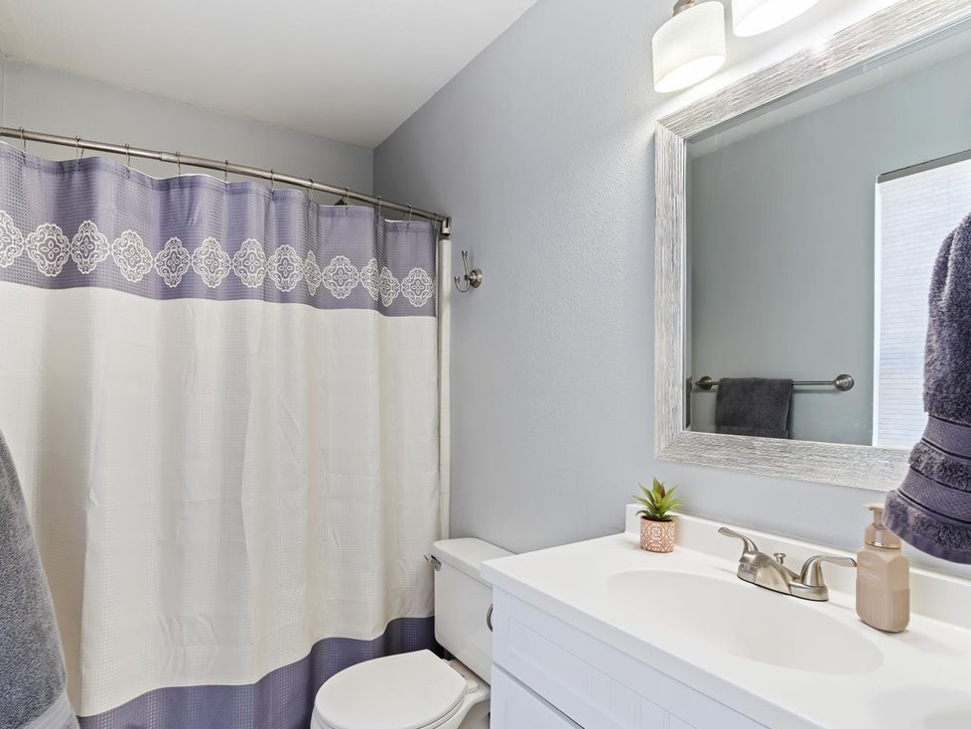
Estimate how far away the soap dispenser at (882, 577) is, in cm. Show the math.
Endpoints: (881, 505), (881, 631)
True span: about 18.5 cm
Span in pixels = 631 - 505 = 126 px
Focal length: about 540 px
Distance from the camera = focal length * true span / span in pixels = 540 * 18.5 / 126 = 79.3 cm
